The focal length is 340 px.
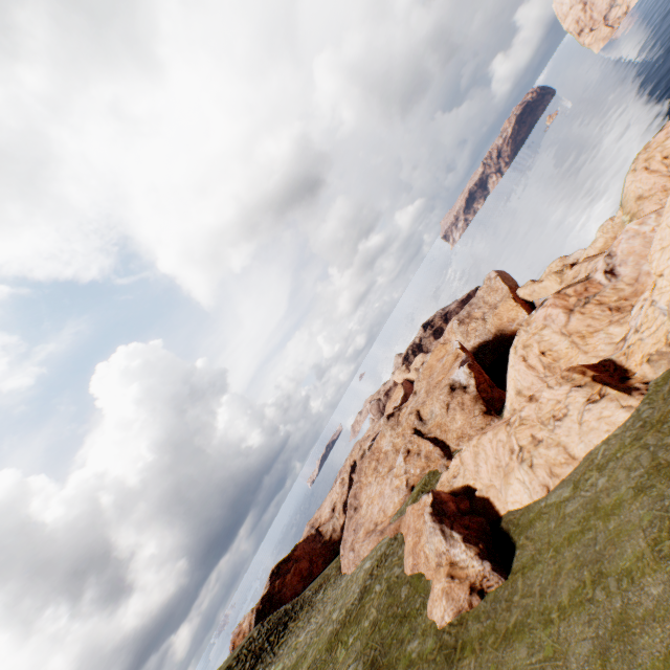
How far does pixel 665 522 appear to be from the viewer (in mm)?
9805

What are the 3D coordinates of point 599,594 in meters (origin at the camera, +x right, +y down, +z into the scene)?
(8.23, 8.07, 10.43)

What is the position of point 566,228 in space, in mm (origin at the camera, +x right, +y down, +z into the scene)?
(47718, -21866, 68938)

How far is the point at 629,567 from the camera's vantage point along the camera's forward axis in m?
9.94

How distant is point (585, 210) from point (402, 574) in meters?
72.4

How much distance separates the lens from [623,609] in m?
9.22

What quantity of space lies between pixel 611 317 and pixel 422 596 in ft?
72.7

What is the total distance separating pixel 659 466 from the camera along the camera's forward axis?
1176cm

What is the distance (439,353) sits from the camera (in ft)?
199

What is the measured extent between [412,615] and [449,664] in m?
6.14

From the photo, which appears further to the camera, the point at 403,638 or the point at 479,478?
the point at 479,478

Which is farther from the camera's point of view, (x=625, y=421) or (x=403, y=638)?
(x=403, y=638)

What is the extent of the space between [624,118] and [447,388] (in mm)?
77912

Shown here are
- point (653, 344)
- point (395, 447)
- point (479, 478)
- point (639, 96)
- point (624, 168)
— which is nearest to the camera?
point (653, 344)

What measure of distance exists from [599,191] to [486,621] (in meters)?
77.6

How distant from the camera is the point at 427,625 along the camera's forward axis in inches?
718

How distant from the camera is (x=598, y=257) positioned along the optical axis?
1410 inches

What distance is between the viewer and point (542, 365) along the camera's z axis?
25.7 m

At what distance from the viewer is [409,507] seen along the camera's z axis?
31531mm

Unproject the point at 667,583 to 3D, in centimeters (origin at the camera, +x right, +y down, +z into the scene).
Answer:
(839, 628, 846)

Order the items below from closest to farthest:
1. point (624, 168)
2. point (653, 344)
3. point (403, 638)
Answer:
1. point (653, 344)
2. point (403, 638)
3. point (624, 168)

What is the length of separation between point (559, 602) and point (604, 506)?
155 inches

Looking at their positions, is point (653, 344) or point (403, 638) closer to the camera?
point (653, 344)
